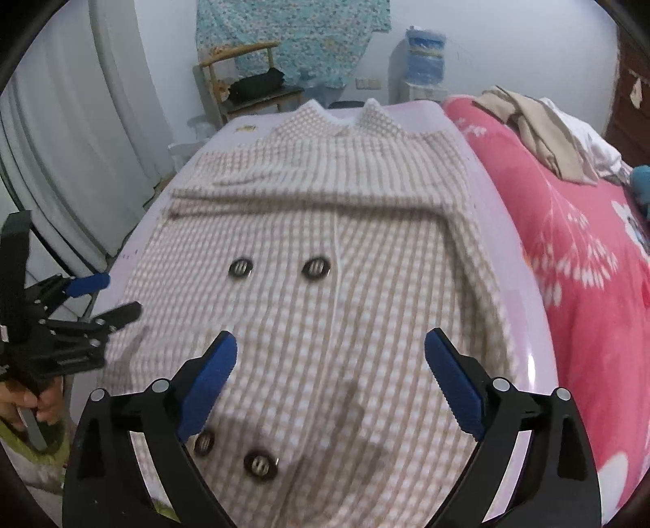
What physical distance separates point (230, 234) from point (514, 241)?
335mm

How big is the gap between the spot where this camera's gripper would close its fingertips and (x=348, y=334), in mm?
72

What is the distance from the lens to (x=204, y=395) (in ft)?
0.243

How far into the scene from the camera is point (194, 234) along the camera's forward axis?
290mm

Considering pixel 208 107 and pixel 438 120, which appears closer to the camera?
pixel 438 120

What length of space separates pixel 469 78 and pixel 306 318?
6.035ft

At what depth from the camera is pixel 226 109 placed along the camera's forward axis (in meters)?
0.946

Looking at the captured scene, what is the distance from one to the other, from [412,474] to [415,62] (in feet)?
5.806

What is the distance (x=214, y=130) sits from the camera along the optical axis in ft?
4.747

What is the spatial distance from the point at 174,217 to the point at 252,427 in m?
0.310

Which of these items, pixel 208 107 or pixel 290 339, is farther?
pixel 208 107

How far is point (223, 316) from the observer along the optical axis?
206 mm

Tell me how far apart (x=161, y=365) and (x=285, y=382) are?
0.113 meters

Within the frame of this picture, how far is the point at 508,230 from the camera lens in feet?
0.790

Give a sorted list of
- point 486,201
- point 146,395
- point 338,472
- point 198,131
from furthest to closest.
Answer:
point 198,131 > point 486,201 > point 338,472 > point 146,395

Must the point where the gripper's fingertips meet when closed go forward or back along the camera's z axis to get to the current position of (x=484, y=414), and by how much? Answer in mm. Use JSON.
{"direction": "back", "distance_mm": 72}

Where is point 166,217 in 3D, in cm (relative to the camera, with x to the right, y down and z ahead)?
(-24.7, -7.4, 31.1)

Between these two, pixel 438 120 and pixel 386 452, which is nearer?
pixel 386 452

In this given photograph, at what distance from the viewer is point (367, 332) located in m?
0.196

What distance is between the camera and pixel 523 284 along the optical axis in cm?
19.8

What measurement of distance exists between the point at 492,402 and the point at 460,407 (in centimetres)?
1.3

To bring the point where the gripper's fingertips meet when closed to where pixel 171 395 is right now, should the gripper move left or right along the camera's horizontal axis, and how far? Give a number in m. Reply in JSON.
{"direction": "left", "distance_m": 0.053}

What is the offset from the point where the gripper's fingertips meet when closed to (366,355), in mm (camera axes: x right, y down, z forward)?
(26, 32, 55)

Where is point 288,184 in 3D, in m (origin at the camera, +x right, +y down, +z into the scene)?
(-0.050, -0.096, 0.278)

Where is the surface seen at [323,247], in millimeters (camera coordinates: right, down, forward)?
(-8, -19, 249)

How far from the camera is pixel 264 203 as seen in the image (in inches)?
11.35

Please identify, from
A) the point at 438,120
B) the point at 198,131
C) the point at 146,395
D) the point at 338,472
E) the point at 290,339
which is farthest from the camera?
the point at 198,131
